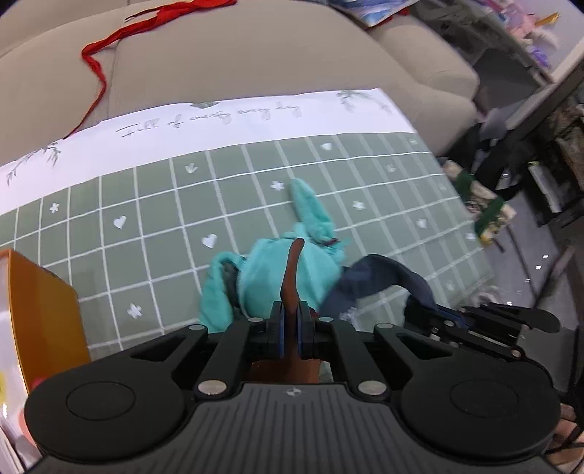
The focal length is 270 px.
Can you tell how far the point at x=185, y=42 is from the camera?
Around 38 centimeters.
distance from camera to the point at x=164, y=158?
Around 29 centimeters.
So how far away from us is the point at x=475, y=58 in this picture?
Around 123 centimeters.
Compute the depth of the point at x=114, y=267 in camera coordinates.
Around 23 centimeters.
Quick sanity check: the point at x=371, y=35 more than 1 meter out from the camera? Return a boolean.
False
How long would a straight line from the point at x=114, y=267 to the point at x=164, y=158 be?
Around 14 centimeters.
